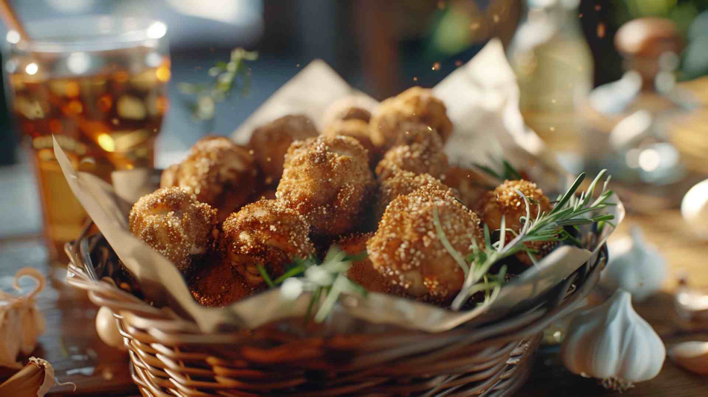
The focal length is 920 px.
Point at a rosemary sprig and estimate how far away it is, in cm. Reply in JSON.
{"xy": [528, 233], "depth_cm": 36.8}
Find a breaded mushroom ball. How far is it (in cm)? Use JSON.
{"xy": [423, 244], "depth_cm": 36.3}
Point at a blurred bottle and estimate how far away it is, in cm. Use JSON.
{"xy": [641, 118], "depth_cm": 68.0}
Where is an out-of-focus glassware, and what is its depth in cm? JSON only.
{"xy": [86, 103], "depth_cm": 49.9}
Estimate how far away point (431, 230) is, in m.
0.364
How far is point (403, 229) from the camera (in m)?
0.368
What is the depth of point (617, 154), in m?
0.656
